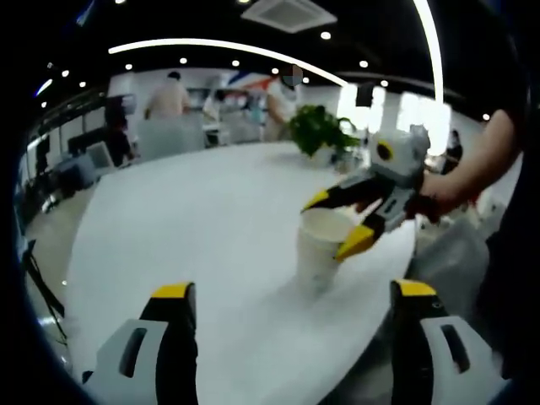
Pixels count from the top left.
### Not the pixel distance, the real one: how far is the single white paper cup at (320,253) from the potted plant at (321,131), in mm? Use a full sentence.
The straight-line distance between the single white paper cup at (320,253) and the potted plant at (321,131) is 691 millimetres.

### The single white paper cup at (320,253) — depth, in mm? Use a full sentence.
The distance from the camera to the single white paper cup at (320,253) comes out to 205 millimetres.

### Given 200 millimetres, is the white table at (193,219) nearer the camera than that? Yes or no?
No.

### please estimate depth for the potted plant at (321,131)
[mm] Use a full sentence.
The potted plant at (321,131) is at a depth of 757 millimetres.

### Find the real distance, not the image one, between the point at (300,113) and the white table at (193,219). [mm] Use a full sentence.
Taking depth into account, the point at (300,113) and the white table at (193,219) are 705 millimetres apart.

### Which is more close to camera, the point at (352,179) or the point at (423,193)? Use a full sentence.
When the point at (352,179) and the point at (423,193) are compared by distance to the camera, the closer is the point at (423,193).

